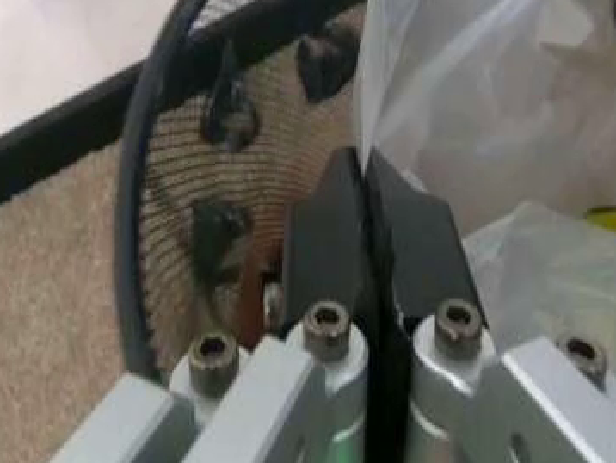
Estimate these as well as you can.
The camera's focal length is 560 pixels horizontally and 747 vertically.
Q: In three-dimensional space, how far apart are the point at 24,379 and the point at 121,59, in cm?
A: 20.3 centimetres
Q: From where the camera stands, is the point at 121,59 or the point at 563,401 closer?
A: the point at 563,401
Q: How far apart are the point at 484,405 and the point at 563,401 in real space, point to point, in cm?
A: 1.4 centimetres
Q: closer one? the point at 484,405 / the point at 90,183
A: the point at 484,405
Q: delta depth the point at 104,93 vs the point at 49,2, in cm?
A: 6.9 centimetres
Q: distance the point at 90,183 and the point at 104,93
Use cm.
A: 6.2 centimetres
